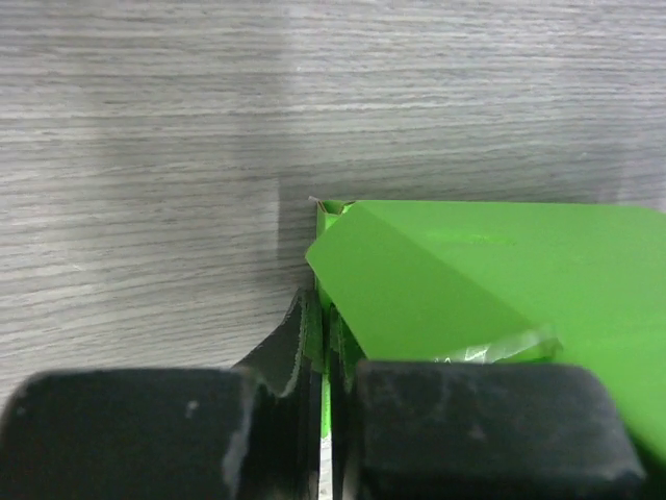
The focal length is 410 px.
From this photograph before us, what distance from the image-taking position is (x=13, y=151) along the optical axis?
0.115 m

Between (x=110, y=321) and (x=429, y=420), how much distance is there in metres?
0.134

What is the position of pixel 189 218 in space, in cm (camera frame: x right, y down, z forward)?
(-4.7, -1.1, 13.4)

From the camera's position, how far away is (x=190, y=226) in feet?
0.444

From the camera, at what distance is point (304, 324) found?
10.9 centimetres

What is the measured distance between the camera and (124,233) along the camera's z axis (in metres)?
0.130

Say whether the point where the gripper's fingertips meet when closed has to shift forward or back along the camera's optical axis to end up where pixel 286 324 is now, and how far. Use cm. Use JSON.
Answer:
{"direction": "back", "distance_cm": 4.0}

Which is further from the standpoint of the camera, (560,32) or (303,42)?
(560,32)

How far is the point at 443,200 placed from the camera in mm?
159

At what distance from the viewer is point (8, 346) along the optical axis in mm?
130

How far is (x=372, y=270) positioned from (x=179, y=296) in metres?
0.073

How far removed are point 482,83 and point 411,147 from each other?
0.035 meters

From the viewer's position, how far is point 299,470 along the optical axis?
0.214 ft

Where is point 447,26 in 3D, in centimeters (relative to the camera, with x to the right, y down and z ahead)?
(3.9, -7.8, 14.0)

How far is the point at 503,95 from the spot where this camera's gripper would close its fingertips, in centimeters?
10.3

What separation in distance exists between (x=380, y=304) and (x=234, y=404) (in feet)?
0.213

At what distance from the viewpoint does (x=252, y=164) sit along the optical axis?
13.5 centimetres

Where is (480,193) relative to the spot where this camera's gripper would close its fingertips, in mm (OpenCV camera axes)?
(62, -42, 14)

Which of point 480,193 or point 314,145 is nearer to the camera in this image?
point 314,145

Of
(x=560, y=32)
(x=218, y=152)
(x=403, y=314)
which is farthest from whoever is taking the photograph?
(x=560, y=32)

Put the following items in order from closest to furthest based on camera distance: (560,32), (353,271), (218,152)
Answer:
(353,271) < (218,152) < (560,32)

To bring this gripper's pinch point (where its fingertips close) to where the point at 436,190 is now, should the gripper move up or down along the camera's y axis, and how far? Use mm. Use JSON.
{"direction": "up", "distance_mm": 42}

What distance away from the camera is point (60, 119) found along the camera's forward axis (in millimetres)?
116

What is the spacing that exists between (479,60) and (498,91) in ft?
0.046

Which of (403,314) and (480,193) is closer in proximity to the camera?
(403,314)

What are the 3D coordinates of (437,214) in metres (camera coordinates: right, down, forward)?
(0.033, -0.012, 0.132)
